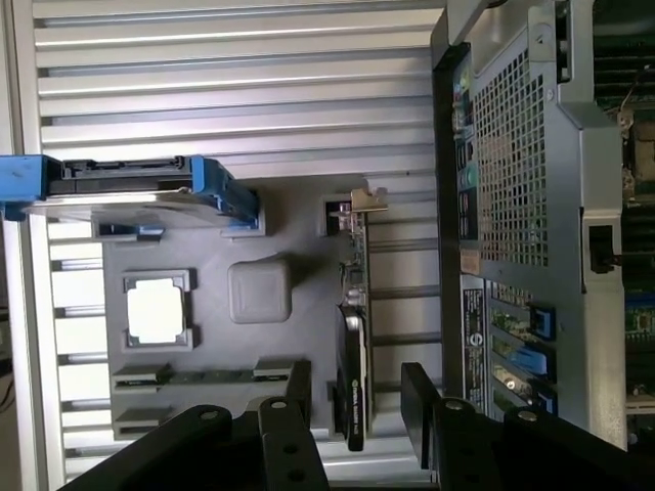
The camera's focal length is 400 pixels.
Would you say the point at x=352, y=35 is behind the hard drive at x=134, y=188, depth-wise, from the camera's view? Yes
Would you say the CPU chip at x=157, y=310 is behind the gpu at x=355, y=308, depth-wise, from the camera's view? Yes
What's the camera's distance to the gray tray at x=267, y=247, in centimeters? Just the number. 33.0
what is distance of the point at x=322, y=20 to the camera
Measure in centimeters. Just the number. 33.1
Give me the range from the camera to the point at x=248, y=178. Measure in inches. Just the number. 13.1
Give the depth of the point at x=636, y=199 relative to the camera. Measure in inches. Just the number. 12.2
